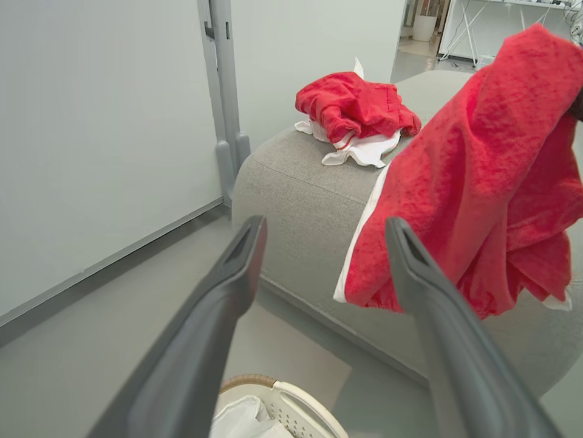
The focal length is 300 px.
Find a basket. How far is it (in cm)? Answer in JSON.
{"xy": [294, 408], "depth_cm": 36.0}
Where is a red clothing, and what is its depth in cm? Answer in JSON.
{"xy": [350, 104], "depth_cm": 43.1}
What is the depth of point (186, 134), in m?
0.668
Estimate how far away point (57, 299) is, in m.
0.610
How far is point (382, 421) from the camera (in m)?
0.468
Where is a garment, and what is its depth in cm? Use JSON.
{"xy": [483, 187], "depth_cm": 16.4}
